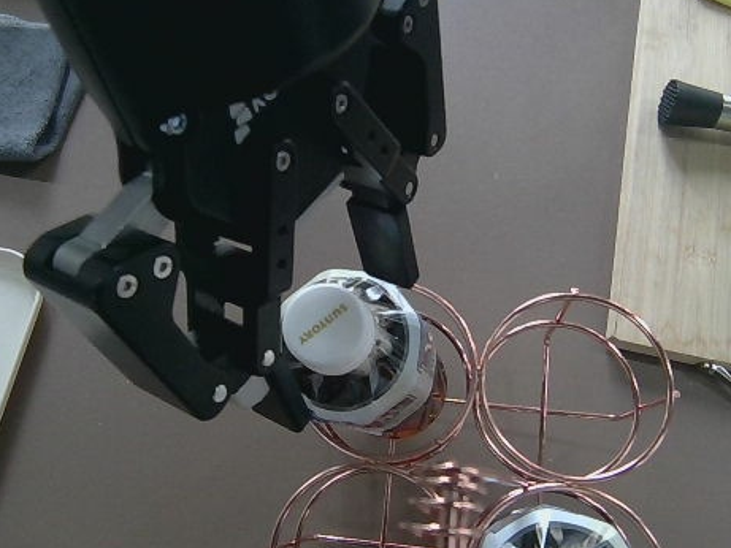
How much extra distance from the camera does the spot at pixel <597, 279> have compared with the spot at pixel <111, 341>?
12.8 in

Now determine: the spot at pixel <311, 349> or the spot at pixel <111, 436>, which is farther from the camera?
the spot at pixel <111, 436>

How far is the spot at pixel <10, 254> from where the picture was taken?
19.3 in

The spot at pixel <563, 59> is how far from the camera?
22.7 in

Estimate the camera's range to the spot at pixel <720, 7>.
23.3 in

